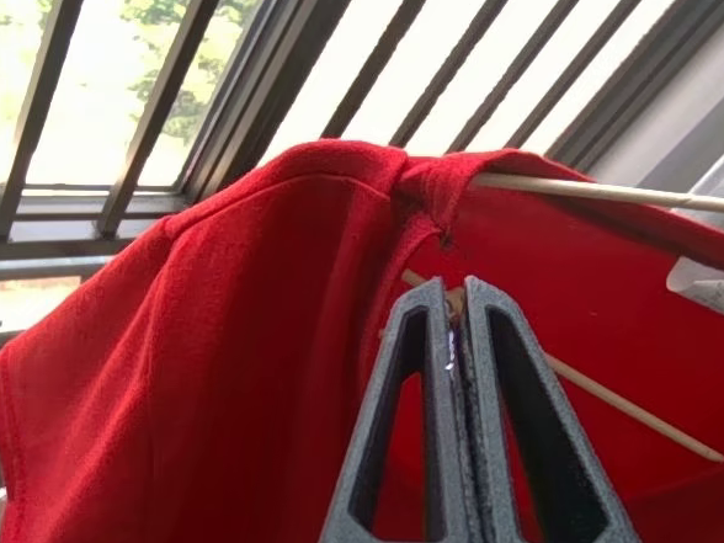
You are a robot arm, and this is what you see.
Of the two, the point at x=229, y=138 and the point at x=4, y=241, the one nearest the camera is the point at x=4, y=241.
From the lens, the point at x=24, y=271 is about 94 centimetres away.
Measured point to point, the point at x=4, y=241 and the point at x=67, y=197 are 10 centimetres apart.
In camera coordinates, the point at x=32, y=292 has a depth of 94 centimetres.
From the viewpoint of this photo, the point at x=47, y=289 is 95 centimetres away.
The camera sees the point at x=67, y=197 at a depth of 100 centimetres.
